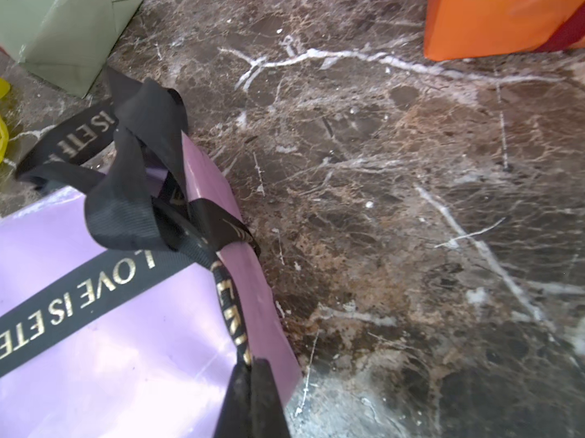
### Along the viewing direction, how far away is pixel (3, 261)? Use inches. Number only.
5.1

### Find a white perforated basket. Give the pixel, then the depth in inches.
not in this picture

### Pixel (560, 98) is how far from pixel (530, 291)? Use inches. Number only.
3.9

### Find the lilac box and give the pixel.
(98, 357)

